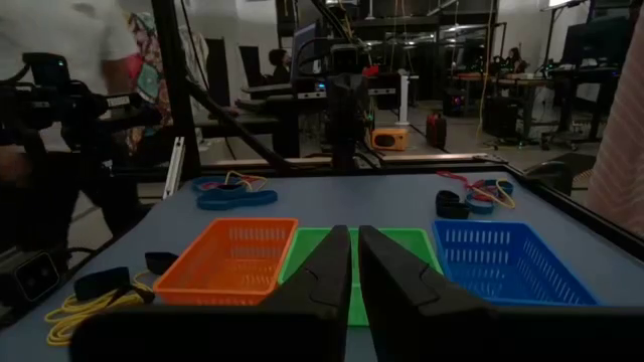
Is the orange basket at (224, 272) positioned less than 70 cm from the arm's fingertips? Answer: Yep.
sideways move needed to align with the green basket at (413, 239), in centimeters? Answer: It's 9.3 cm right.
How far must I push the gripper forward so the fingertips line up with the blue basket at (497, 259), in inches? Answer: It's 9.7 in.
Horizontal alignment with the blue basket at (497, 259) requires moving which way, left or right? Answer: Right for the blue basket at (497, 259).
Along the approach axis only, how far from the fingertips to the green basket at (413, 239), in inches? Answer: About 9.6 in along the axis.
